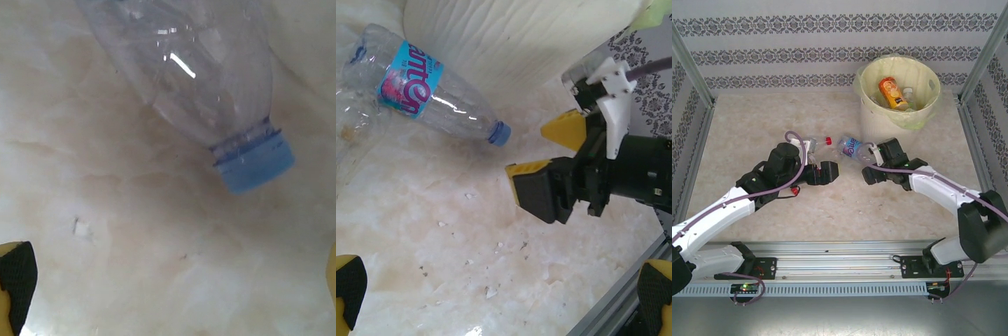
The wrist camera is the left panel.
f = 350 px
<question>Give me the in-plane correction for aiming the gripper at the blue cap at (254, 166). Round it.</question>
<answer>3 cm right / 0 cm up</answer>
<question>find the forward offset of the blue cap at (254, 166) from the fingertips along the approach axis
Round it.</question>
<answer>5 cm</answer>
